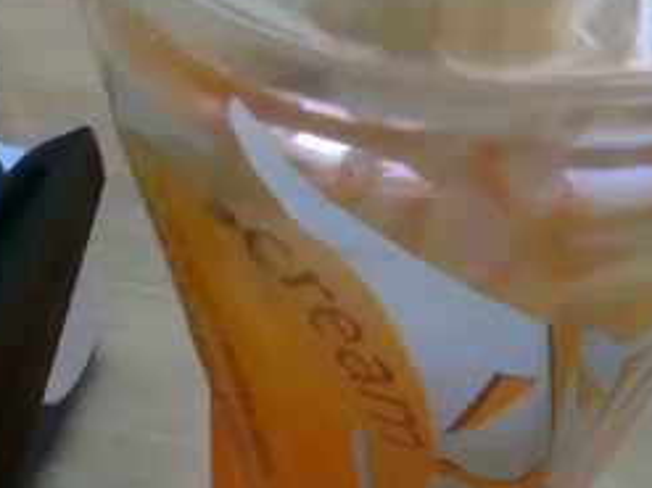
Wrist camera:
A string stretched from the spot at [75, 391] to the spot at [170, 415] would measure 25 millimetres.
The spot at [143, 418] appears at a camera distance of 219 millimetres.
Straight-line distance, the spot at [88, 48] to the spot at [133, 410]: 171 millimetres.
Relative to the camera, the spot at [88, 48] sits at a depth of 338 millimetres.
